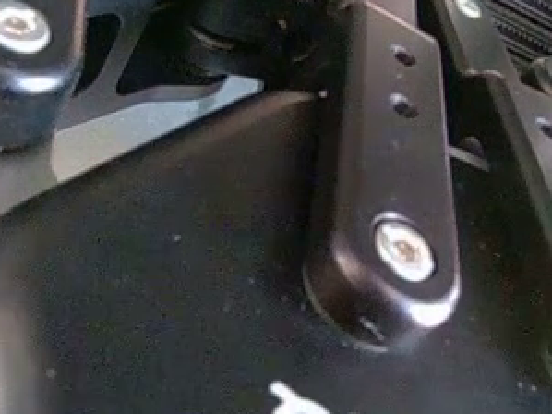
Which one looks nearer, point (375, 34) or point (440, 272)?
point (440, 272)

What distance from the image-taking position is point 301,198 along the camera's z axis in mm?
71

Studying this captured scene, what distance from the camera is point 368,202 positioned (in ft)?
0.22

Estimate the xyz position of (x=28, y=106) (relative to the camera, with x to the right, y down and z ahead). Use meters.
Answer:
(-0.022, -0.009, 0.067)

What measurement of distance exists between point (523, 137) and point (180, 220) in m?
0.04

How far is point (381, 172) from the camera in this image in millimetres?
70

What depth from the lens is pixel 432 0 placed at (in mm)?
110

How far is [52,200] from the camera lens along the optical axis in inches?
2.39

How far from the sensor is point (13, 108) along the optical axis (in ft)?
0.22

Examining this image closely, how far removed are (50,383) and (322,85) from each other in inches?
2.00

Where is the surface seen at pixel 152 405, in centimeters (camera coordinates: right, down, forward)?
(-0.8, 1.3, 5.1)

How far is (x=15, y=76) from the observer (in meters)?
0.07

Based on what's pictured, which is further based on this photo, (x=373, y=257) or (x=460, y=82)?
(x=460, y=82)

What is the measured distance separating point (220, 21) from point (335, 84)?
28mm

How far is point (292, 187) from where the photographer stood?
0.235 feet

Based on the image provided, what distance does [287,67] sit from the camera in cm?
10.4

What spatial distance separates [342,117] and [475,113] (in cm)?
2.6

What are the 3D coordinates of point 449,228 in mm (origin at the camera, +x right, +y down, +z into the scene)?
(16, 2, 69)

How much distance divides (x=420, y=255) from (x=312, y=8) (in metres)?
0.05

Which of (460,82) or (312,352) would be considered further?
(460,82)

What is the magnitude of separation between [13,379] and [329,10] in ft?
0.22
